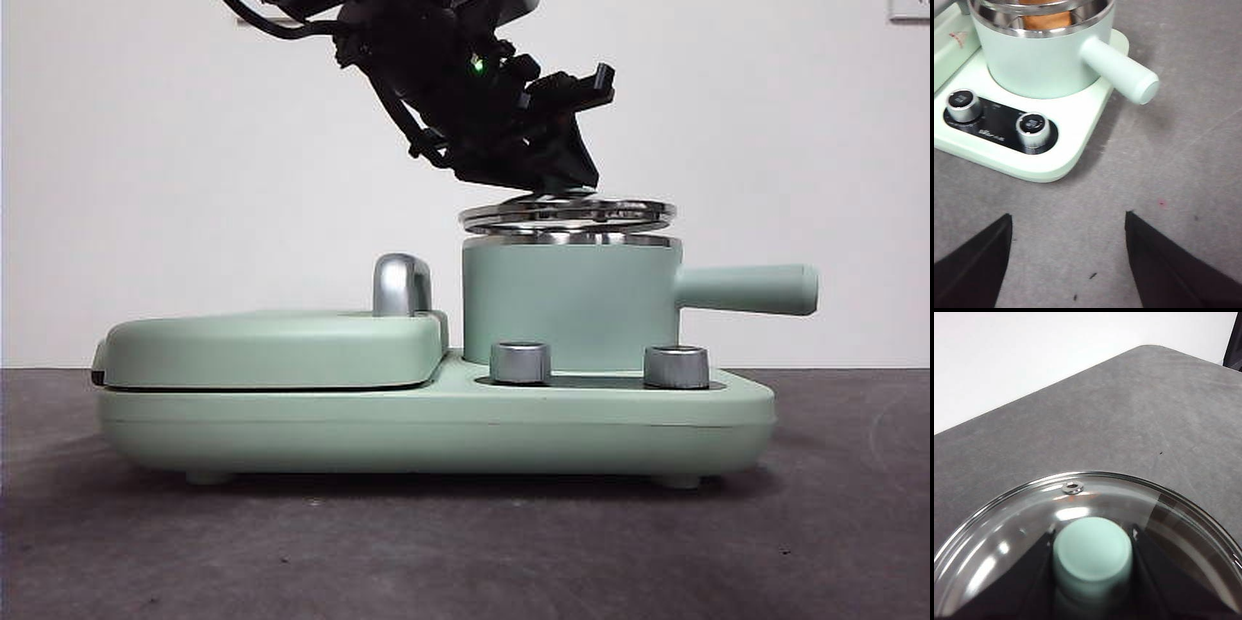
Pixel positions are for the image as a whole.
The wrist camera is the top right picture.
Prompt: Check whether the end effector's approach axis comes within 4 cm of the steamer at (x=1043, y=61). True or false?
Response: False

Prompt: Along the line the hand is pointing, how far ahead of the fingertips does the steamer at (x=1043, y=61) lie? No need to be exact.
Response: 0.20 m

